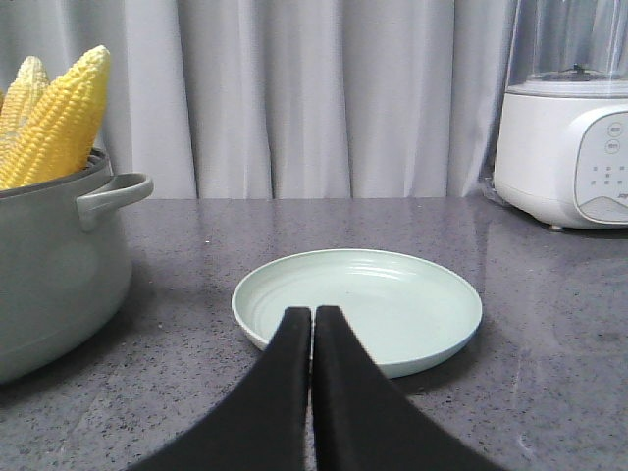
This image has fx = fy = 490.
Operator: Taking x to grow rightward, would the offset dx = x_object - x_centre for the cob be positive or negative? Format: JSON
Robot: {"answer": "negative"}
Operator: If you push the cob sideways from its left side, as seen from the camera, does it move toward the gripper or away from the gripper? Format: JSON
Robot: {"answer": "toward the gripper"}
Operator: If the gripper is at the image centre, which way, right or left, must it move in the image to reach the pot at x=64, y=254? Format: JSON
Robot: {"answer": "left"}
